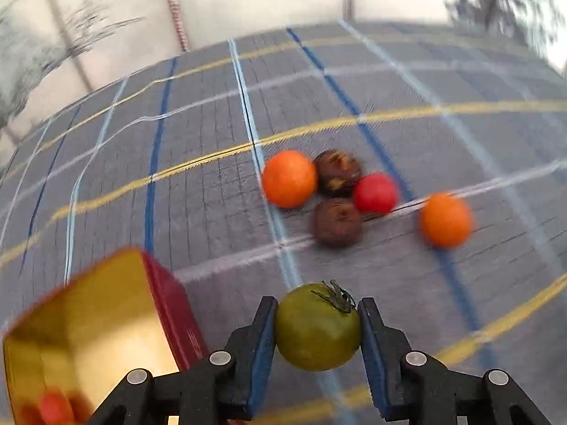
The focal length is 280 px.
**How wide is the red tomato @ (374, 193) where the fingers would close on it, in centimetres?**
3.2 centimetres

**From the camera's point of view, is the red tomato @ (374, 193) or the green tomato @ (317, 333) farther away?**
the red tomato

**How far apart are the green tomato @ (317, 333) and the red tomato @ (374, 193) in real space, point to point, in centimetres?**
11.0 centimetres

